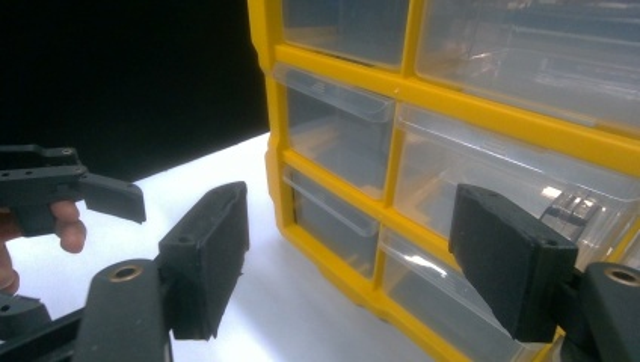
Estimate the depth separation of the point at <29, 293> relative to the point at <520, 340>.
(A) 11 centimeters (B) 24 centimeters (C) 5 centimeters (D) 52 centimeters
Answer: (B) 24 centimeters
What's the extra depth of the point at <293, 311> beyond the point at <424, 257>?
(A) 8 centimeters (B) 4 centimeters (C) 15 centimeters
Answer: (A) 8 centimeters
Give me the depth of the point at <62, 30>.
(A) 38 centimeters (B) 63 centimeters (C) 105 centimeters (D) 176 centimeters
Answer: (A) 38 centimeters
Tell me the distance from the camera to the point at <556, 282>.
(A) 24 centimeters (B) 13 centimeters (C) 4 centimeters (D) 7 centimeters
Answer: (D) 7 centimeters
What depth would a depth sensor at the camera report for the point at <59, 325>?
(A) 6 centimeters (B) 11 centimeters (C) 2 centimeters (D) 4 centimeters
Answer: (A) 6 centimeters
